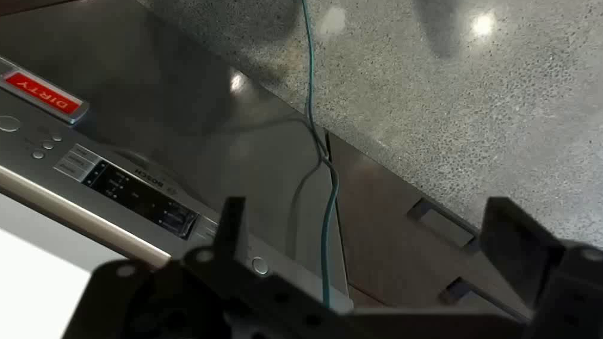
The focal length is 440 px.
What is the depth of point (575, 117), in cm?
117.4
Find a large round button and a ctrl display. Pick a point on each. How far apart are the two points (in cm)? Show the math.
Large round button: pixel (8, 124), depth: about 43.3 cm
Ctrl display: pixel (107, 179), depth: about 45.6 cm
Difference across the image: about 10.4 cm
Depth difference = 45.6 - 43.3 = 2.3 cm
Straight-line distance = sqrt(difference across the image^2 + depth difference^2) = sqrt(10.4^2 + 2.3^2) = 10.7 cm
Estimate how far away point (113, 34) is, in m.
0.80
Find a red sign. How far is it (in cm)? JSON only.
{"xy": [35, 87], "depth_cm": 51.0}
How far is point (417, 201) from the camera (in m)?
1.15
